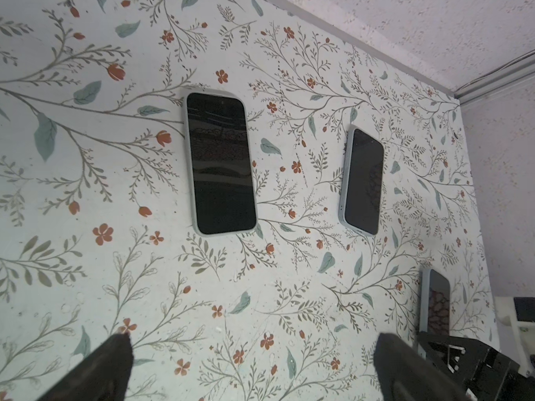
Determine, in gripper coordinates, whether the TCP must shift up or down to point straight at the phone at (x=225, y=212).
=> down
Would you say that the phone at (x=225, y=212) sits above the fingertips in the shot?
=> yes
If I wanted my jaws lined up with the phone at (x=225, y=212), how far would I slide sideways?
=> 2.8 cm to the left
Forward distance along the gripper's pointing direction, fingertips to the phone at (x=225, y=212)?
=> 18.6 cm
